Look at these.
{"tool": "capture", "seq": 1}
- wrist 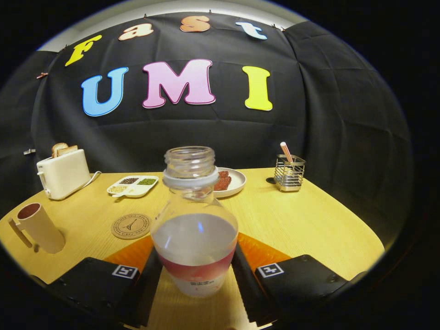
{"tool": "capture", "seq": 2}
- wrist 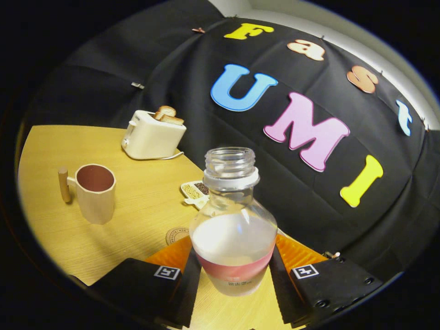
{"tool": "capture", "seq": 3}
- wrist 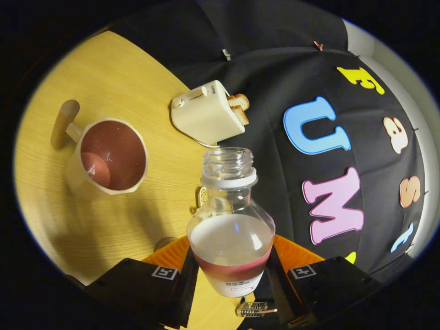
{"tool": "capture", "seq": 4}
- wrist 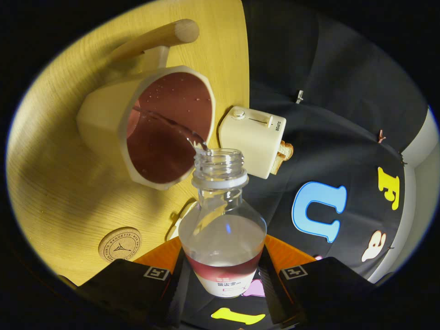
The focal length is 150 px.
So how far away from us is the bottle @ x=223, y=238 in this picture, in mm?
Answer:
82 millimeters
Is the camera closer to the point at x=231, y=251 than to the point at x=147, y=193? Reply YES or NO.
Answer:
YES
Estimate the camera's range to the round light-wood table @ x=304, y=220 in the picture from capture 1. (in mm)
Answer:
268 millimeters
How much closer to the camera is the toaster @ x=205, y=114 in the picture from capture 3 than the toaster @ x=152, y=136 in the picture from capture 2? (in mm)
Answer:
93 millimeters
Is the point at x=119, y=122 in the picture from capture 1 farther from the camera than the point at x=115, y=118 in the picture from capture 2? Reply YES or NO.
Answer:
NO
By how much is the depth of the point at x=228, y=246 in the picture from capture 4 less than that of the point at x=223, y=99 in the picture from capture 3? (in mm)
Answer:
268 millimeters
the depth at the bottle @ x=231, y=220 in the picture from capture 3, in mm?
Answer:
87 millimeters
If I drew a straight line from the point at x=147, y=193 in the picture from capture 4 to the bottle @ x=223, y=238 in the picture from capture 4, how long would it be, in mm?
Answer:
178 millimeters
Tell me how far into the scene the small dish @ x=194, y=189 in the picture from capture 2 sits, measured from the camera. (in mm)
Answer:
479 millimeters
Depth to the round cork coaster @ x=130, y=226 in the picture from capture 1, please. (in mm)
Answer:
228 millimeters
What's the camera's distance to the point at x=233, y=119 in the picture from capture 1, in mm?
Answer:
683 millimeters
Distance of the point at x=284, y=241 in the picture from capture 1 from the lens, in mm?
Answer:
212 millimeters
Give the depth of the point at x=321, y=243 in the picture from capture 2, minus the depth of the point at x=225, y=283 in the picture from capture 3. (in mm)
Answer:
477 millimeters
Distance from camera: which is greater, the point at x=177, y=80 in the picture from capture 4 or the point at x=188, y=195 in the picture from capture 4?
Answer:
the point at x=188, y=195 in the picture from capture 4
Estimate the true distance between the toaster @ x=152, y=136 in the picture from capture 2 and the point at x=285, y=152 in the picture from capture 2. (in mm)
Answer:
548 millimeters
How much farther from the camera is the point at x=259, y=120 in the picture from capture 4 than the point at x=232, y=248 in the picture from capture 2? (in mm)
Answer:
273 millimeters
